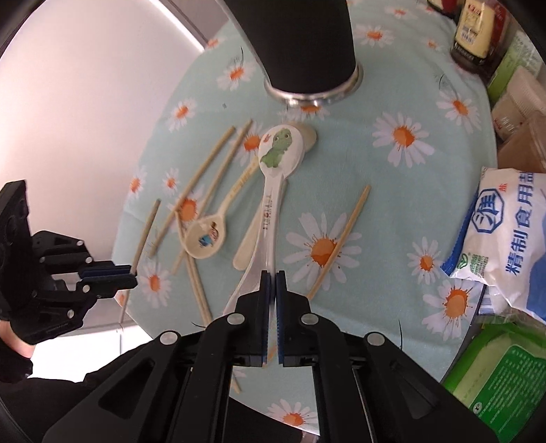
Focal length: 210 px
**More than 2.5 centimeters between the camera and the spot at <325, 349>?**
Yes.

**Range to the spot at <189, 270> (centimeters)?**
About 20.0 centimeters.

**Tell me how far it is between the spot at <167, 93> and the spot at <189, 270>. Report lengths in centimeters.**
About 157.2 centimeters.

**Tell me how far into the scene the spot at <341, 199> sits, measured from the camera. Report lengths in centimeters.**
About 16.5 centimeters.

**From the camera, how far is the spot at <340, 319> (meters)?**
About 0.150 meters.

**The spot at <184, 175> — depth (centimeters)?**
About 22.4 centimeters.

